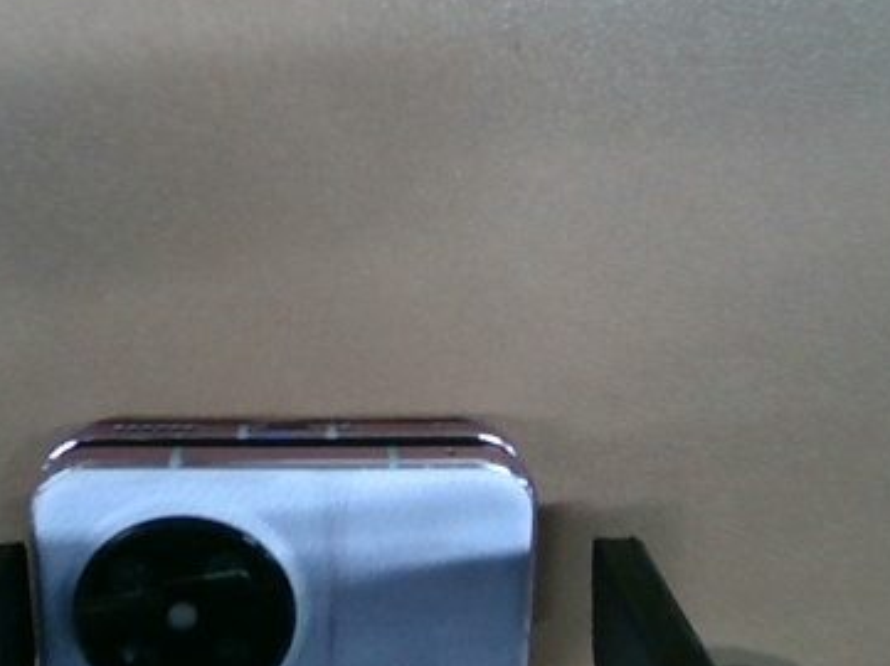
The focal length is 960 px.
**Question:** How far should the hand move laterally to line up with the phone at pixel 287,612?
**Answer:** 0.002 m left

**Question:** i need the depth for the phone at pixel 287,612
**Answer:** approx. 0.137 m

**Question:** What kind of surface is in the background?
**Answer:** A plain tan surface

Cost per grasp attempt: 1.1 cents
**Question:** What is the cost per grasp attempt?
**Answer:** Each grasp attempt costs 1.1 cents.

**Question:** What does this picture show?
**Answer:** A pale folding phone with a big round black camera area lies on a plain tan surface, with dark gripper fingers at the bottom edge.

